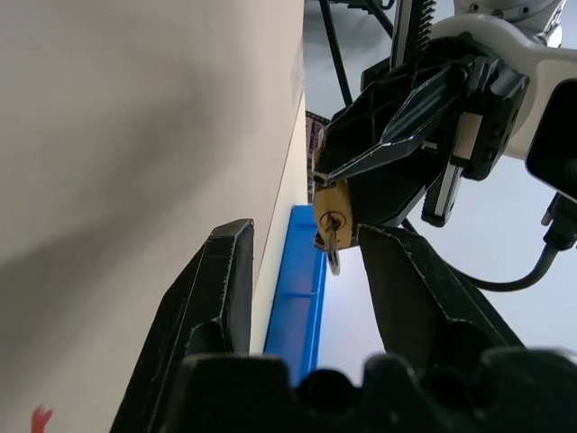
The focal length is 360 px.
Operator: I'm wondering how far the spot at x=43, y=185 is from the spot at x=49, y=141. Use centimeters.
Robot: 1.2 cm
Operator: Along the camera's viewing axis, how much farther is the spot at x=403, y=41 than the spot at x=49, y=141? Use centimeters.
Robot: 3.3 cm
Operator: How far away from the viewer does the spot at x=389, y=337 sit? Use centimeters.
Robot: 8.2 cm
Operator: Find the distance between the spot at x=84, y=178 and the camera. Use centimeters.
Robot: 10.7 cm
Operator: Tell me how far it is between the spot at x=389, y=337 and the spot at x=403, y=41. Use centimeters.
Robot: 10.3 cm
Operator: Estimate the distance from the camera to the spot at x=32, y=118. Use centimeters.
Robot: 8.9 cm
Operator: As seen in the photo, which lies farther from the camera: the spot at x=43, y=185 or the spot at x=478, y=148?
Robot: the spot at x=478, y=148
